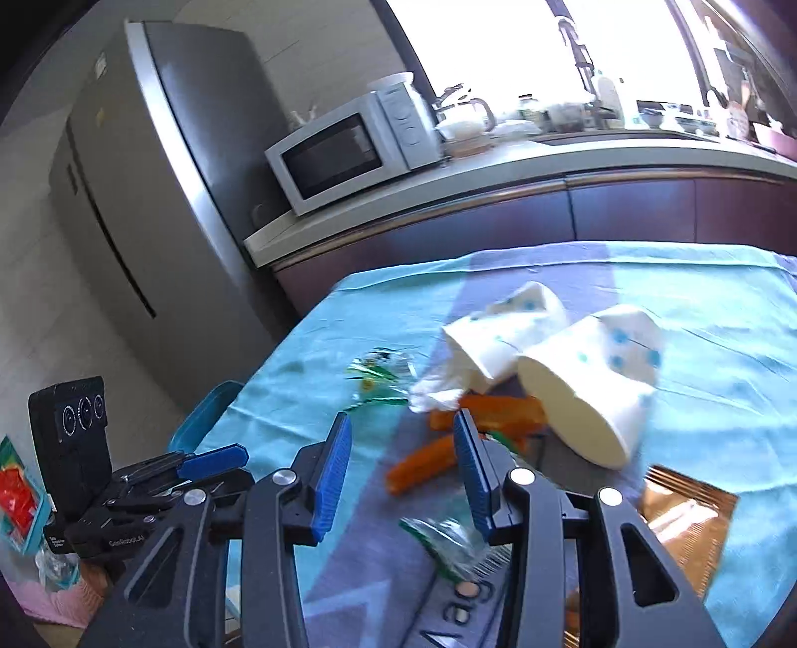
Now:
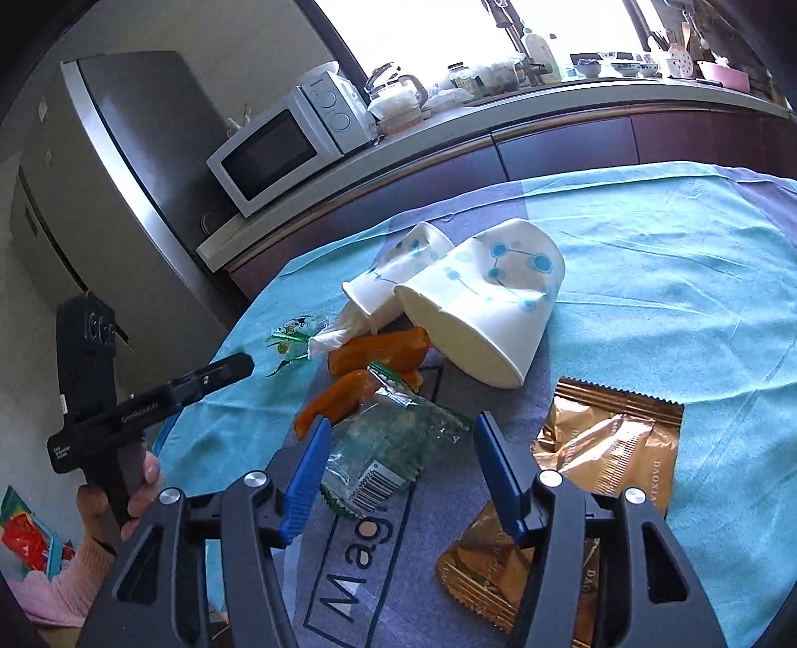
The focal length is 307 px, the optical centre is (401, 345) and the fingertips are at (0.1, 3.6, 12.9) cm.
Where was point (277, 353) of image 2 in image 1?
[359, 388]
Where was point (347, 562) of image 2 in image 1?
[444, 619]
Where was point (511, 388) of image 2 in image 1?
[613, 469]
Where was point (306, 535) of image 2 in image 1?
[394, 588]
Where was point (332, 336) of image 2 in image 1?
[451, 397]
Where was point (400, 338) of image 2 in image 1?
[513, 405]
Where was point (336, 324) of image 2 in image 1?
[442, 376]
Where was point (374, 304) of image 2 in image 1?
[495, 368]
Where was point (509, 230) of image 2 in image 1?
[628, 318]
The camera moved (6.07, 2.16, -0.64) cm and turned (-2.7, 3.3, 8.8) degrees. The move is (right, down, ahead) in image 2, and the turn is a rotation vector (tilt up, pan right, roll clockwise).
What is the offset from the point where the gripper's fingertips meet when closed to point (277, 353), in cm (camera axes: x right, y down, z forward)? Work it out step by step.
In image 1: (359, 388)
Lens distortion: too large to triangulate
Depth ≈ 28.5 cm
Right of the camera ≈ -12.2 cm
Down from the camera ≈ 0.8 cm
Offset = (right, down, depth) - fingertips = (-12.2, 0.8, 28.5) - (0.1, 3.6, 12.9) = (-12.3, -2.8, 15.6) cm
If I closed now, would that point be between the fingertips? no
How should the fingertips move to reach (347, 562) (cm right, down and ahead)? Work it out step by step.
In image 1: (444, 619)
Lens distortion: too large to triangulate
Depth ≈ 11.9 cm
Right of the camera ≈ -2.6 cm
Down from the camera ≈ 10.4 cm
Offset = (right, down, depth) - fingertips = (-2.6, 10.4, 11.9) - (0.1, 3.6, 12.9) = (-2.7, 6.8, -1.0) cm
If I closed now, would that point be between the fingertips? no
